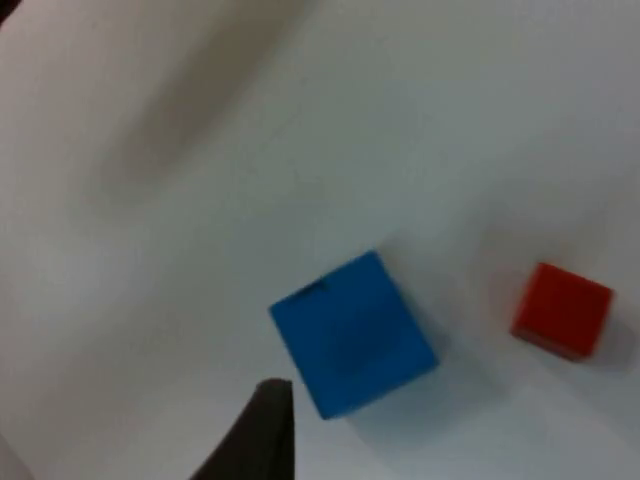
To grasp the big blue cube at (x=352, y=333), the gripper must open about 5.0 cm.
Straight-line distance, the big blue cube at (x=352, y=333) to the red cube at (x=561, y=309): 8.1 cm.
